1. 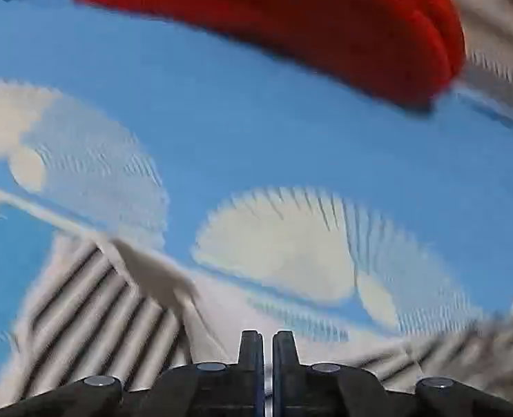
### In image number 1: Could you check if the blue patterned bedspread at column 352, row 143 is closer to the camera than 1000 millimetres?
yep

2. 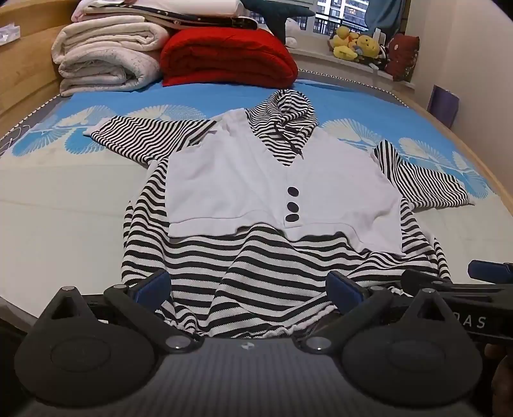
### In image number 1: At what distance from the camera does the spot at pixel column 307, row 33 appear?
688 millimetres

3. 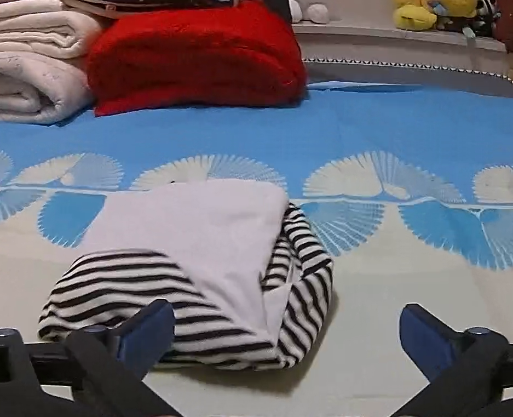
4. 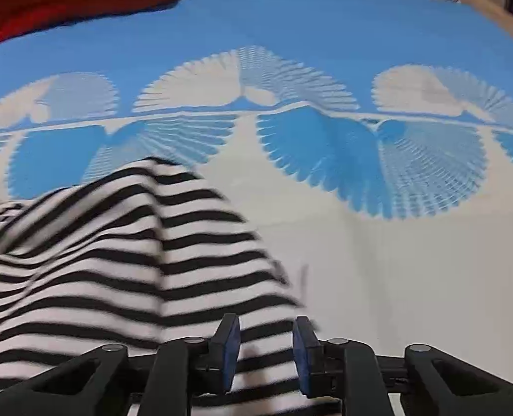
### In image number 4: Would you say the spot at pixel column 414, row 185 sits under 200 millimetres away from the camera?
nope

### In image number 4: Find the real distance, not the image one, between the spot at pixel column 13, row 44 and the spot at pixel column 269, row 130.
756 millimetres

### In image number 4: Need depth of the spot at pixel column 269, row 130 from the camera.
417 millimetres

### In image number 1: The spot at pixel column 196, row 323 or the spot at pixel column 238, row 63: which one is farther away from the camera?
the spot at pixel column 238, row 63

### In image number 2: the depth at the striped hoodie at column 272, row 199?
408 millimetres

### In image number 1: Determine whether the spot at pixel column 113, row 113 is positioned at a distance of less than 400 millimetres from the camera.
nope

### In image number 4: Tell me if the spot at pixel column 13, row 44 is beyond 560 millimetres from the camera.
yep

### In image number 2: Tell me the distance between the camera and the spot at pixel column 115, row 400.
34 millimetres

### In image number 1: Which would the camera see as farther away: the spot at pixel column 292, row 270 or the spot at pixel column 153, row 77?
the spot at pixel column 153, row 77

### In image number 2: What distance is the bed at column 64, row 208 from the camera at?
349 millimetres

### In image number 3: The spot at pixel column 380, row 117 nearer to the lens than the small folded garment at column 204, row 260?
nope

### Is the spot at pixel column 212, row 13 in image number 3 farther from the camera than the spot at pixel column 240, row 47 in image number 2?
yep

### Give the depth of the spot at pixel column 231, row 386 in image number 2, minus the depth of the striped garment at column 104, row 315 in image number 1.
-257 millimetres

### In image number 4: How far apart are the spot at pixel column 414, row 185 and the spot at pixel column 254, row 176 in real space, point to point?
164 millimetres

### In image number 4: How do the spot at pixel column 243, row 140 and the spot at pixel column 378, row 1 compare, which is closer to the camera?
the spot at pixel column 243, row 140

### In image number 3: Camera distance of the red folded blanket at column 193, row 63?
989 millimetres

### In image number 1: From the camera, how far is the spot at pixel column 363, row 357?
359 millimetres

